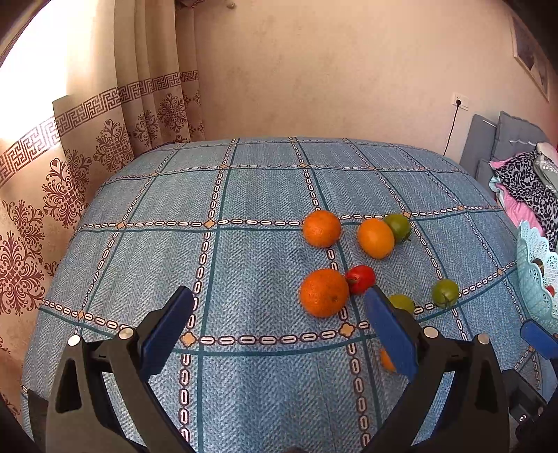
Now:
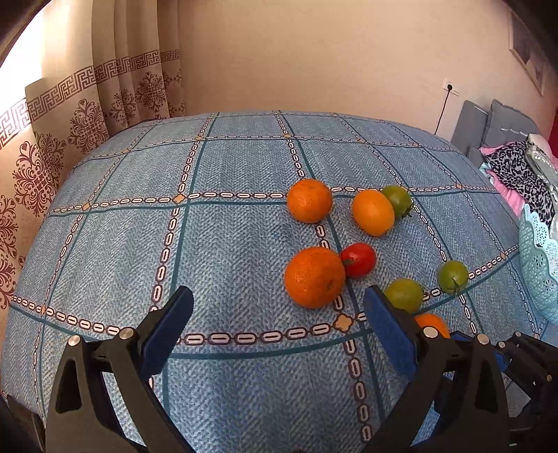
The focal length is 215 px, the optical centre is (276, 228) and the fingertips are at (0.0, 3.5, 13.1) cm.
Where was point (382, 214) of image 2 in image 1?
[383, 241]
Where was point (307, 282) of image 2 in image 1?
[317, 297]
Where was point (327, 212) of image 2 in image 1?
[337, 238]
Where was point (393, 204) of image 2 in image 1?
[393, 231]
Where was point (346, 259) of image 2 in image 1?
[350, 279]
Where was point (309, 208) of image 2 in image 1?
[321, 236]
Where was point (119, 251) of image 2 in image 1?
[157, 267]
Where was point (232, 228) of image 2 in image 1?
[257, 251]
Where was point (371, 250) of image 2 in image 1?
[372, 271]
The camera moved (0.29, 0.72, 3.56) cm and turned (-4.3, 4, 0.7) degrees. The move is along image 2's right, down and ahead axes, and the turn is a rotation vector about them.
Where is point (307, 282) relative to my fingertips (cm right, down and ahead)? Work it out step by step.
Match in image 1: (317, 297)
Lens distortion: small
With the camera's turn undone = (317, 297) rotated by (4.3, -4, -0.7) degrees = (302, 279)
Disparity in x = 302 - 307 = -5 px, too small to triangulate
Depth by eye ≈ 11.5 cm
Right of the camera = (x - centre x) × depth / focal length = (307 - 276) × 11.5 / 215 = 1.7 cm
Down from the camera = (y - centre y) × depth / focal length = (282 - 228) × 11.5 / 215 = 2.9 cm
From the fingertips = (right, down, depth) - fingertips = (1.7, 2.9, 11.5) - (0.0, 3.5, 13.1) = (1.7, -0.6, -1.6) cm
Between the fingers? yes
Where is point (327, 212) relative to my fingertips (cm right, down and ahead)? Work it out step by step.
Match in image 1: (337, 238)
Lens distortion: small
With the camera's turn undone = (337, 238) rotated by (4.3, -4, -0.7) degrees = (321, 221)
Disparity in y = 221 - 212 = 9 px, too small to triangulate
Depth by eye ≈ 17.5 cm
Right of the camera ≈ 4.3 cm
Down from the camera ≈ -1.4 cm
From the fingertips = (right, down, depth) - fingertips = (4.3, -1.4, 17.5) - (0.0, 3.5, 13.1) = (4.3, -4.9, 4.4) cm
Between the fingers? no
